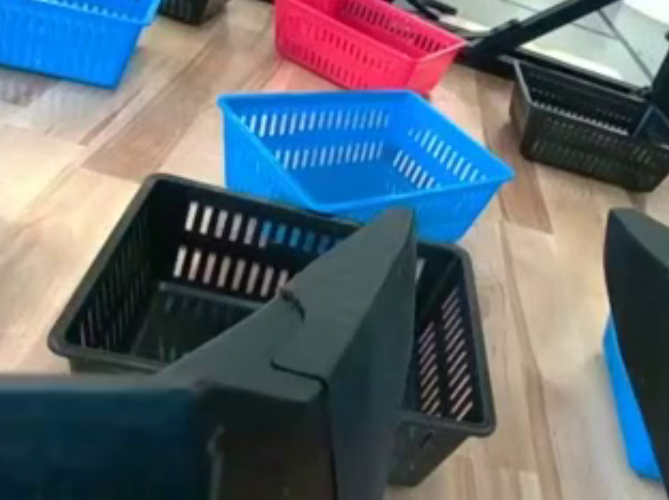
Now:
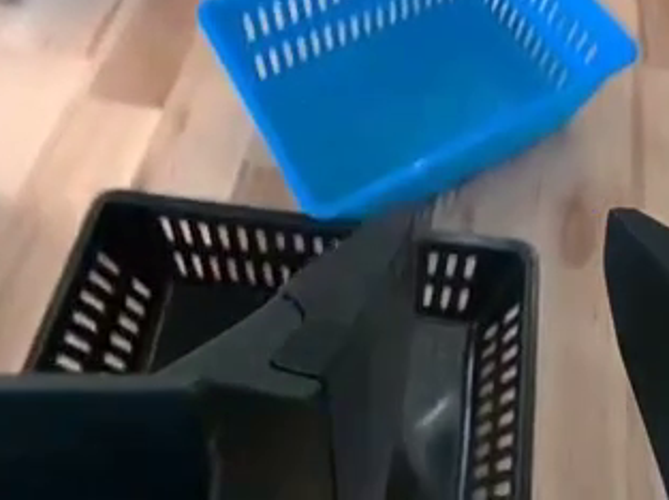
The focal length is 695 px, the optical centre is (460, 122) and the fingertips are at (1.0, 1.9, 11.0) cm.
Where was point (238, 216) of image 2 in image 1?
[257, 206]
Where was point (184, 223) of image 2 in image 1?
[209, 211]
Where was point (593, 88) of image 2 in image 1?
[481, 207]
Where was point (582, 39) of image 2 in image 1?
[474, 174]
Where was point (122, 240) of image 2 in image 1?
[156, 216]
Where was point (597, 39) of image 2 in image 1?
[486, 173]
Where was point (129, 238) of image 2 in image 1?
[159, 218]
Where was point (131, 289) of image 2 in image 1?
[142, 271]
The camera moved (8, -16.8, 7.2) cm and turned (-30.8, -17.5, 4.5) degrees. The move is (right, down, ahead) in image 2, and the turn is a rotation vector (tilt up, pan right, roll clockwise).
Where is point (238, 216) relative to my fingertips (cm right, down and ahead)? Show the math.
Match in image 1: (257, 206)
Lens distortion: small
Without the rotation = (257, 206) rotated by (30.8, 17.5, -4.5) degrees = (464, -176)
Shift in y = -176 - 216 = -392 px
Pixels from centre = -176 - 122 = -298 px
Depth = (focal length · move down - pixels from centre · move ahead) / shift = (695 · (-16.8) - (-298) · 7.2) / (-392) = (-11676 - (-2145.6)) / (-392) = -9530.4 / (-392) = 24.3 cm
Right of the camera = (x - centre x) · depth / focal length = (238 - 460) · 24.3 / 695 = -7.8 cm
Down from the camera = (y - centre y) · depth / focal length = (216 - 122) · 24.3 / 695 = 3.3 cm
From the fingertips = (right, down, depth) - fingertips = (-7.8, 3.3, 24.3) - (1.0, 1.9, 11.0) = (-8.8, 1.4, 13.3) cm
Would closing now pinch that exact spot? no
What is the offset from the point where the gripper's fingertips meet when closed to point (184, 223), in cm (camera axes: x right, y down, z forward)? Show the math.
Match in image 1: (209, 211)
Lens distortion: small
Without the rotation = (209, 211) rotated by (30.8, 17.5, -4.5) degrees = (419, -164)
Shift in y = -164 - 223 = -387 px
Pixels from centre = -164 - 122 = -286 px
Depth = (focal length · move down - pixels from centre · move ahead) / shift = (695 · (-16.8) - (-286) · 7.2) / (-387) = (-11676 - (-2059.2)) / (-387) = -9616.8 / (-387) = 24.8 cm
Right of the camera = (x - centre x) · depth / focal length = (184 - 460) · 24.8 / 695 = -9.8 cm
Down from the camera = (y - centre y) · depth / focal length = (223 - 122) · 24.8 / 695 = 3.6 cm
From the fingertips = (right, down, depth) - fingertips = (-9.8, 3.6, 24.8) - (1.0, 1.9, 11.0) = (-10.8, 1.7, 13.8) cm
Would closing now pinch that exact spot? no
